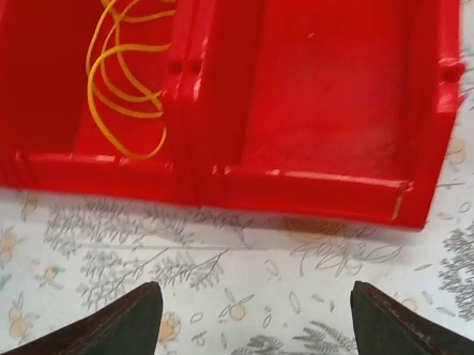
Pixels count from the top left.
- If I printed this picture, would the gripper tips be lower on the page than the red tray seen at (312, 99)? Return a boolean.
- true
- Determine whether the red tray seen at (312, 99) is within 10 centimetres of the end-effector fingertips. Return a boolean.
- false
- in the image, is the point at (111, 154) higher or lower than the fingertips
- higher
